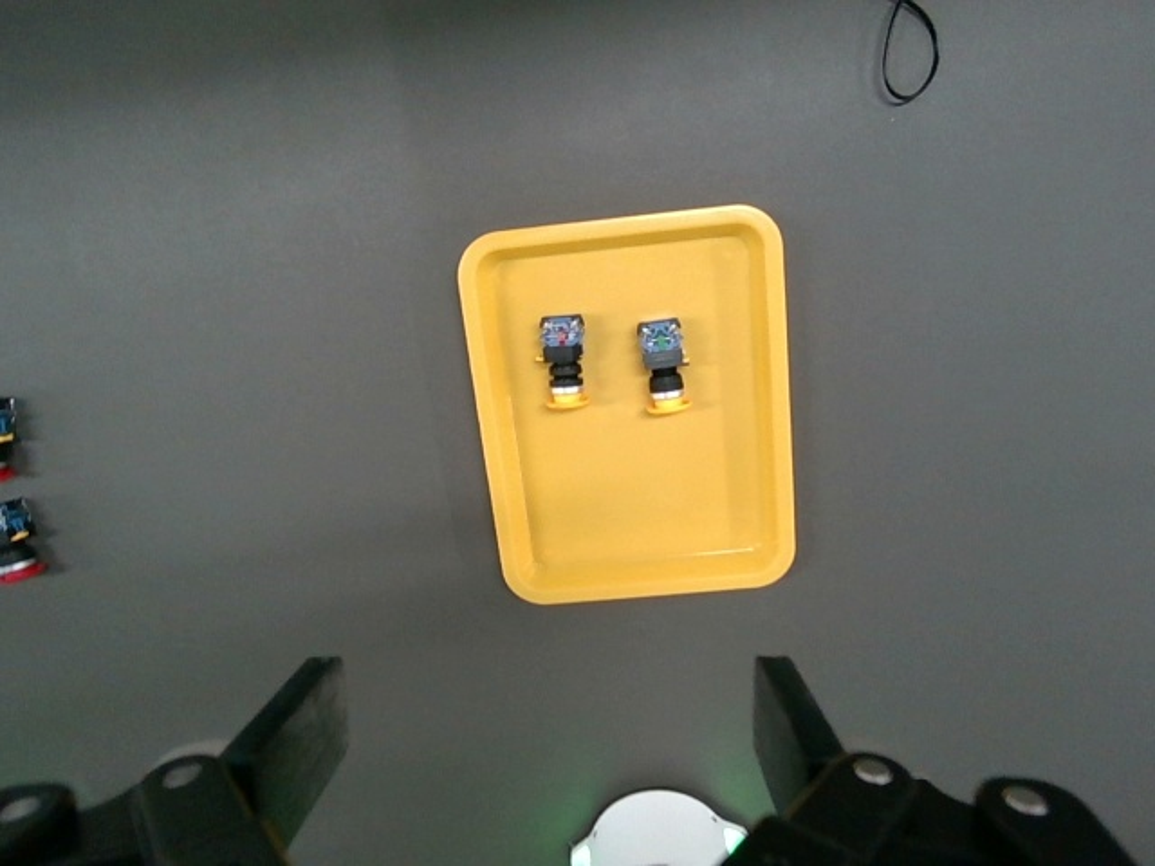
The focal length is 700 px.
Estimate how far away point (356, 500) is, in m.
0.663
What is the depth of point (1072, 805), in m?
0.094
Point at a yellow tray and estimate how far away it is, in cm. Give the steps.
Position in the image: (632, 524)
Edges: (617, 218), (648, 596)
Apparent span = √((648 − 617)² + (596 − 218)²) = 379 px
Actual span ≈ 33.5 cm
Distance from the camera = focal length × actual span ÷ apparent span = 700 × 33.5 ÷ 379 = 61.9 cm
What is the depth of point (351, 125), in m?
0.577
